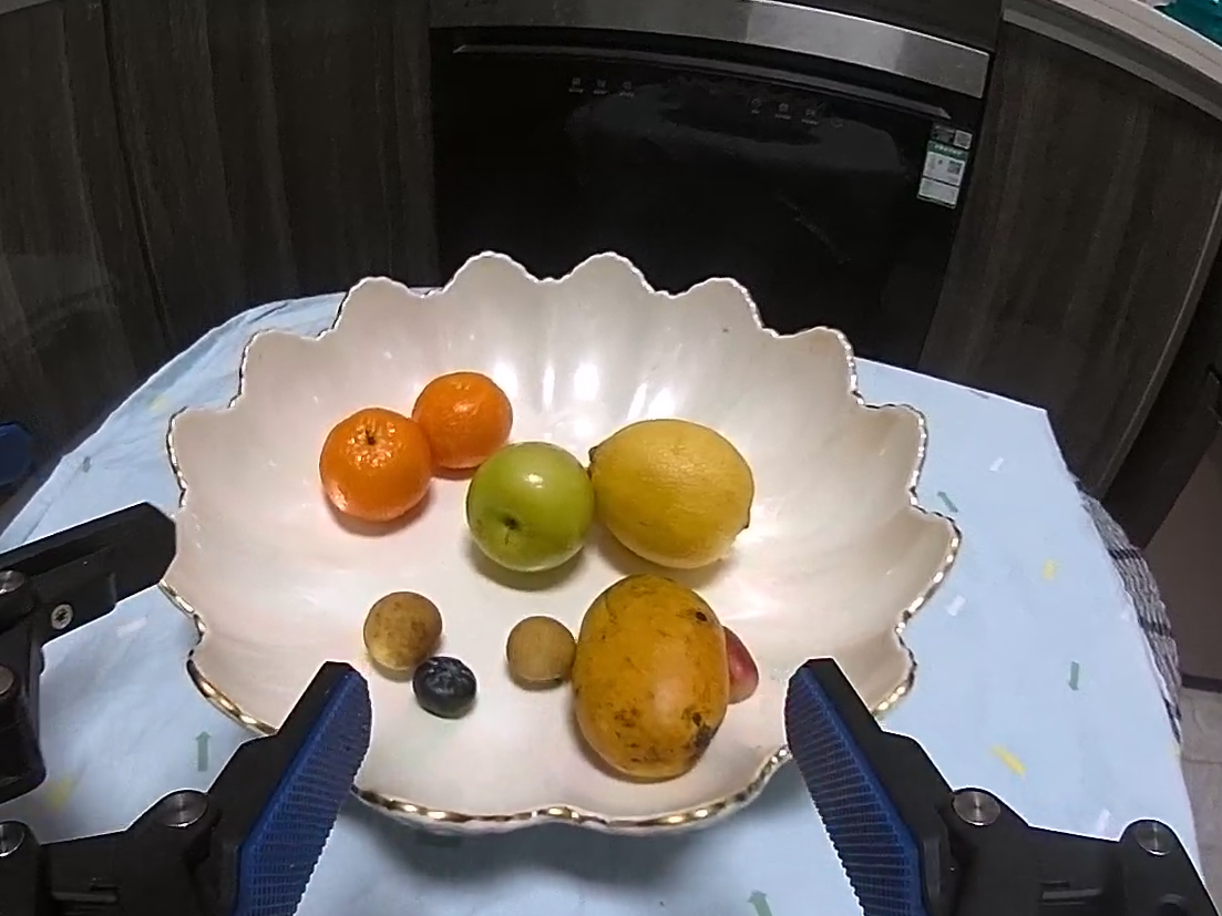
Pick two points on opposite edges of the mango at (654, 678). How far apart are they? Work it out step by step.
Real size ~ 4.6 cm
Edges: (572, 678), (728, 678)
Size in the image = 728 - 572 = 156 px
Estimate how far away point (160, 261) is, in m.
0.44
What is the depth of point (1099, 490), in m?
0.72
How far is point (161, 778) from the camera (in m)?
0.19
